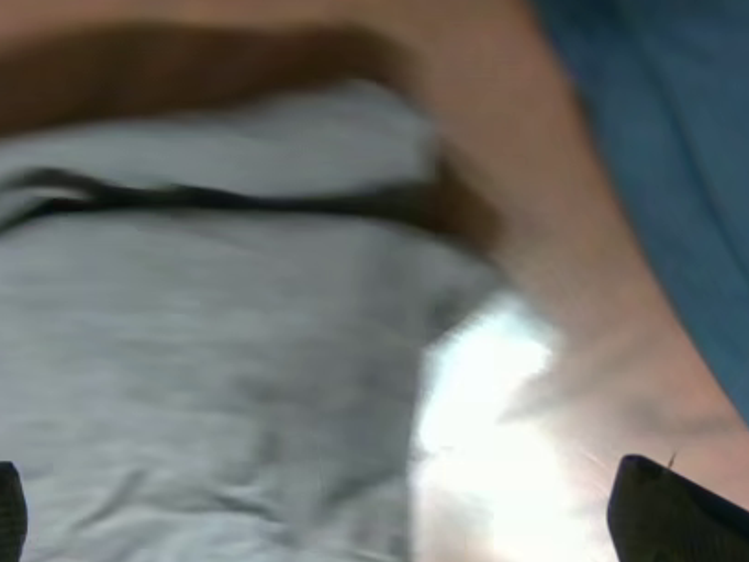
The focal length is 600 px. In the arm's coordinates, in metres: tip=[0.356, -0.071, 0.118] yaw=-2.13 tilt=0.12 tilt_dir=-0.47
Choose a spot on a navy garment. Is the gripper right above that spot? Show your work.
Navy garment: at (735, 56)
Spot straight below the gripper: (318, 276)
Error right in the picture ≈ 0.131 m
Error up in the picture ≈ 0.076 m
Picture right, in the arm's axes = (cos(yaw), sin(yaw)) = (cos(-2.13), sin(-2.13)) = (-0.531, -0.848)
Picture up, in the arm's axes = (-sin(yaw), cos(yaw)) = (0.848, -0.531)
Move = error right × picture right + error up × picture up = 0.131 × (-0.531, -0.848) + 0.076 × (0.848, -0.531) = (-0.005, -0.151) m
Target = tip + move = (0.356, -0.071) + (-0.005, -0.151) = (0.351, -0.222) m
Length of the move = √((-0.005)² + (-0.151)²) = 0.151 m
Lined up (within 0.02 m)? 0.151 ≥ 0.02, so no
